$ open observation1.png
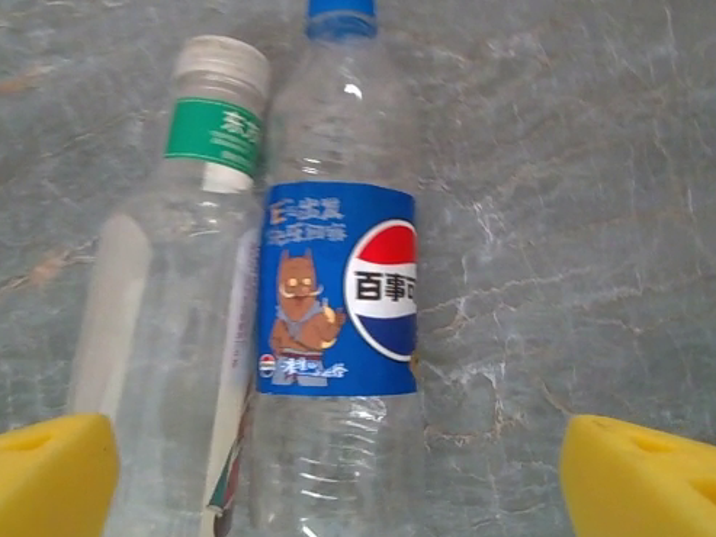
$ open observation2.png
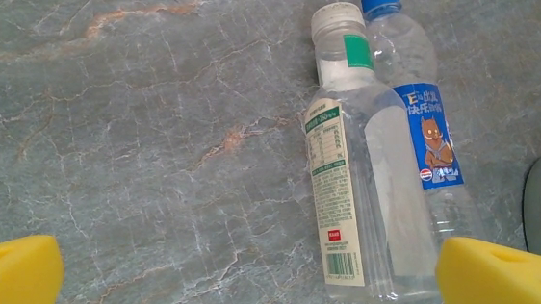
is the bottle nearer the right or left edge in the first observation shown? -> left
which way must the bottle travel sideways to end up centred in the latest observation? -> left
